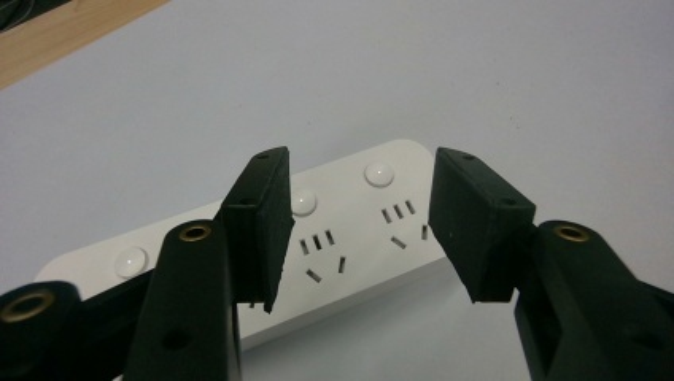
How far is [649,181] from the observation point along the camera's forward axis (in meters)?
0.209

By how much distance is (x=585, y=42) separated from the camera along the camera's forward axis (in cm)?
26.4

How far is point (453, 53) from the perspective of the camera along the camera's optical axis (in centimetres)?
26.2

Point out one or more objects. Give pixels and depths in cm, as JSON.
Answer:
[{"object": "white plastic power strip", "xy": [350, 230], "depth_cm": 16.5}]

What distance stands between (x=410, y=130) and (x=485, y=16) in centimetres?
13.6

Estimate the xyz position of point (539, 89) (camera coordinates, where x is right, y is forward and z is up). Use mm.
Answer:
(144, 244, 72)

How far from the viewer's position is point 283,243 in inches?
3.93

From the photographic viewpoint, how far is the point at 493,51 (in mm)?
262

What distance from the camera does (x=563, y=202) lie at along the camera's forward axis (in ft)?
0.671

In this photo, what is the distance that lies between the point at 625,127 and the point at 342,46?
0.204 metres

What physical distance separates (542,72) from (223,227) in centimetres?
26.5

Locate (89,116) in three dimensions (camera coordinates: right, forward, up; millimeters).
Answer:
(-174, 240, 52)

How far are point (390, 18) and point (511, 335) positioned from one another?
24.5 centimetres

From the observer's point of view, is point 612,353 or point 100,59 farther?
point 100,59

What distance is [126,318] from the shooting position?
0.228ft

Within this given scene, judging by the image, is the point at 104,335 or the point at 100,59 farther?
the point at 100,59

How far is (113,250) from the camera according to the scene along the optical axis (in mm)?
163

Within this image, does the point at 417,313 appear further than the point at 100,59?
No
